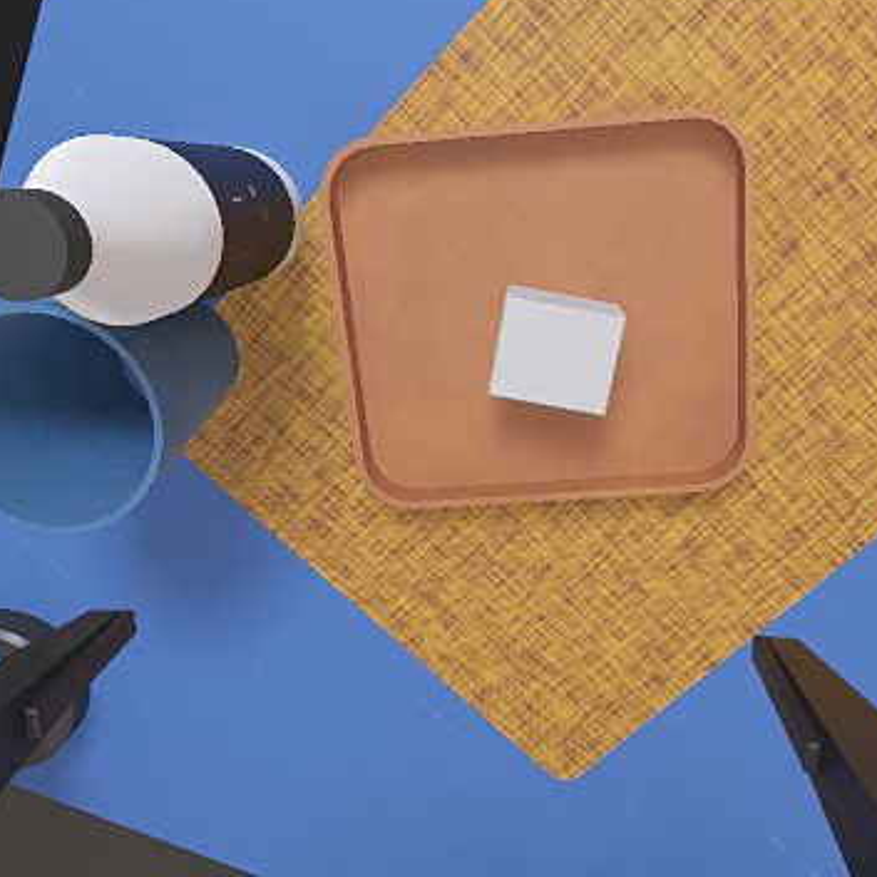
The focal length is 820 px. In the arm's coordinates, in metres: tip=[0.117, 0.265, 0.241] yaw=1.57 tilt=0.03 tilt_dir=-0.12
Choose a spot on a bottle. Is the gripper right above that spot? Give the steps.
Bottle: pixel (132, 227)
Going straight down, the gripper lands at: (501, 351)
Offset right in the image ~ -0.108 m
Offset up in the image ~ 0.056 m
Image right, in the arm's axes = (cos(yaw), sin(yaw)) = (cos(1.57), sin(1.57)) = (0.001, 1.000)
Image up, in the arm's axes = (-sin(yaw), cos(yaw)) = (-1.000, 0.001)
Move = offset right * image right + offset up * image up = -0.108 * (0.001, 1.000) + 0.056 * (-1.000, 0.001) = (-0.056, -0.108) m
Target = tip + move = (0.117, 0.265) + (-0.056, -0.108) = (0.061, 0.157) m
Length of the move = sqrt((-0.056)**2 + (-0.108)**2) = 0.122 m
Lined up (within 0.02 m)? 0.122 >= 0.02, so no
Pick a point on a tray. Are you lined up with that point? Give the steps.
Tray: pixel (552, 232)
Going straight down, the gripper lands at: (501, 351)
Offset right in the image ~ 0.021 m
Offset up in the image ~ 0.049 m
Image right, in the arm's axes = (cos(yaw), sin(yaw)) = (cos(1.57), sin(1.57)) = (0.001, 1.000)
Image up, in the arm's axes = (-sin(yaw), cos(yaw)) = (-1.000, 0.001)
Move = offset right * image right + offset up * image up = 0.021 * (0.001, 1.000) + 0.049 * (-1.000, 0.001) = (-0.049, 0.021) m
Target = tip + move = (0.117, 0.265) + (-0.049, 0.021) = (0.068, 0.286) m
Length of the move = sqrt((-0.049)**2 + 0.021**2) = 0.053 m
Lined up (within 0.02 m)? 0.053 >= 0.02, so no
